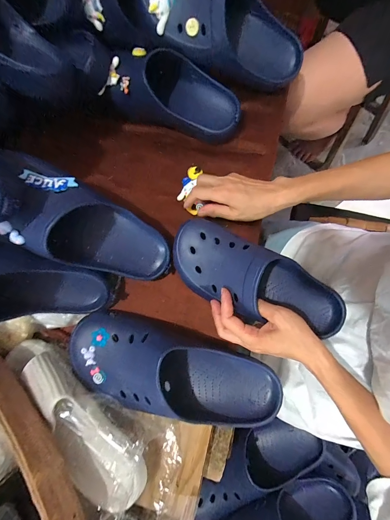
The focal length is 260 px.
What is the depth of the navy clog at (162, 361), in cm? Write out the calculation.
Opposite edges: (70, 344), (281, 402)
Physical span ≈ 30.0 cm
Span in the image = √((281 − 70)² + (402 − 344)²) = 219 px
Distance = focal length × physical span / span in the image = 260 × 30.0 / 219 = 35.6 cm
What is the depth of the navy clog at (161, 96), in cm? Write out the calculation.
Opposite edges: (108, 74), (241, 110)
Physical span ≈ 23.2 cm
Span in the image = √((241 − 108)² + (110 − 74)²) = 138 px
Distance = focal length × physical span / span in the image = 260 × 23.2 / 138 = 43.7 cm
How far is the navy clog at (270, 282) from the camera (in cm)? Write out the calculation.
Opposite edges: (173, 245), (342, 326)
Physical span ≈ 26.2 cm
Span in the image = √((342 − 173)² + (326 − 245)²) = 187 px
Distance = focal length × physical span / span in the image = 260 × 26.2 / 187 = 36.4 cm
